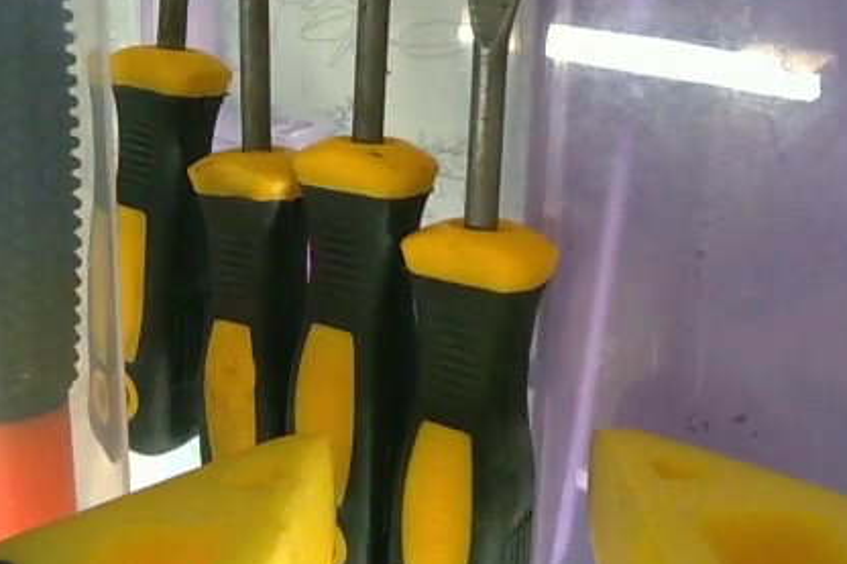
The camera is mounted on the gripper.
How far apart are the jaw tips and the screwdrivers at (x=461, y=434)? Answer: approximately 0.2 inches
